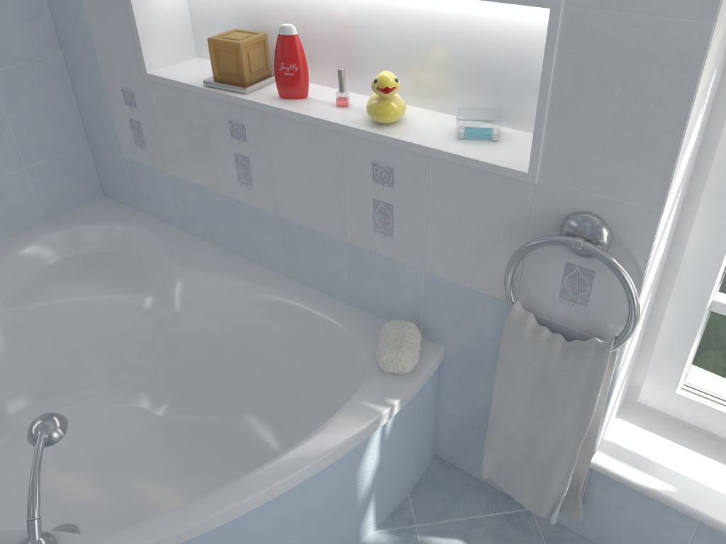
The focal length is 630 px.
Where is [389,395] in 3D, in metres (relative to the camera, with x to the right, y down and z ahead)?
(0.07, 0.30, 1.55)

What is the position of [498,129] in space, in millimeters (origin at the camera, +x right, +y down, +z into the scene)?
(301, -315, 1393)

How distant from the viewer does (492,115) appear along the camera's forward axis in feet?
4.61

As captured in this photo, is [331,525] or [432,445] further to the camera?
[432,445]

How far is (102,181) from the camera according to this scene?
7.96 feet

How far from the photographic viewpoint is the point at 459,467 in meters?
1.90

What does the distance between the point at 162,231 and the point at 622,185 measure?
159cm

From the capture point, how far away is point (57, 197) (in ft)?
7.59

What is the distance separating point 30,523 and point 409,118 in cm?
120

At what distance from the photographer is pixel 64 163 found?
7.53ft

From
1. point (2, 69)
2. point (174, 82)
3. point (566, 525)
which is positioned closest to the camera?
point (566, 525)

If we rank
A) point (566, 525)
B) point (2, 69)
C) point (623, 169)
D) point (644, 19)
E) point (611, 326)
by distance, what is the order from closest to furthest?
point (644, 19)
point (623, 169)
point (611, 326)
point (566, 525)
point (2, 69)

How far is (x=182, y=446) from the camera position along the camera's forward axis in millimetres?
1971

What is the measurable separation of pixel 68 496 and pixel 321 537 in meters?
0.80

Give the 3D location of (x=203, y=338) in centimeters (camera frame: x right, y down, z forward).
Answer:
(-51, 21, 201)

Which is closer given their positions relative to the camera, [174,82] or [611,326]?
[611,326]

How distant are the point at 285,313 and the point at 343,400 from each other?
0.34m

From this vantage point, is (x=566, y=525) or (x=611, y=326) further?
(x=566, y=525)

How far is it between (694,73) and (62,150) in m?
2.05

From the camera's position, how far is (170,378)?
81.4 inches

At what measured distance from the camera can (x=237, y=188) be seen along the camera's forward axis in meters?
1.92

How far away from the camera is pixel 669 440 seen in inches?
61.2

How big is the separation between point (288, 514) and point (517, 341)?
655 millimetres
